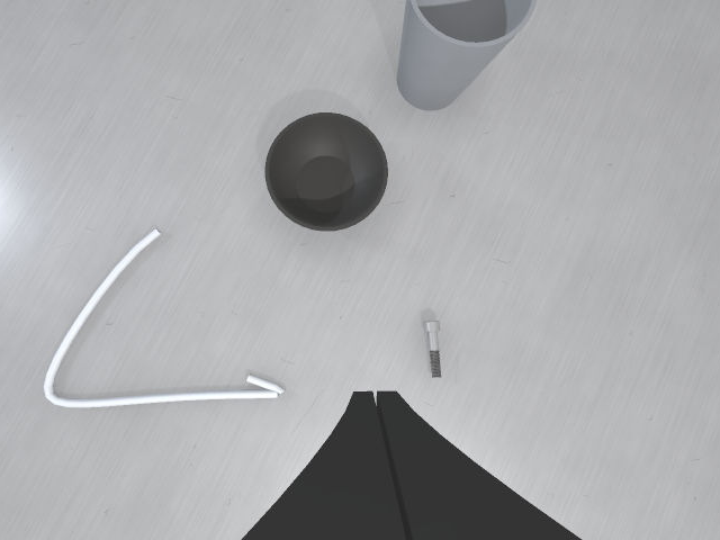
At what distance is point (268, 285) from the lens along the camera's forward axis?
341 millimetres

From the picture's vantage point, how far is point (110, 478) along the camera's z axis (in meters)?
0.311

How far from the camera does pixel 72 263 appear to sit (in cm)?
32.7

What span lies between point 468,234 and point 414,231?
0.045 metres

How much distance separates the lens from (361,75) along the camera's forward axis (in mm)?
371

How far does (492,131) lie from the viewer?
37.7 cm

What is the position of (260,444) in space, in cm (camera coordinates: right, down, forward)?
(-7.8, 13.5, 32.6)

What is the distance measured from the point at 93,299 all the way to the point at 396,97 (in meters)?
0.299

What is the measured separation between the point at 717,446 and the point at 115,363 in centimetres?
47.7

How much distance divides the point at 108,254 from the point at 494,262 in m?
0.315

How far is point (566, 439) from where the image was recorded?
1.154 ft

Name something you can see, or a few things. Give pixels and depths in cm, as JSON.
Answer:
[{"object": "bowl", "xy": [326, 171], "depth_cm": 35.3}, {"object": "bolt", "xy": [433, 347], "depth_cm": 33.9}, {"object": "cup", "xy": [447, 59], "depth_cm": 28.7}]

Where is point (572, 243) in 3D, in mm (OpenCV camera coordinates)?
(173, -22, 372)

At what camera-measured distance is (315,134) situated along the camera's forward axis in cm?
34.2

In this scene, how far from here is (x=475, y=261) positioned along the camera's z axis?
0.361 meters
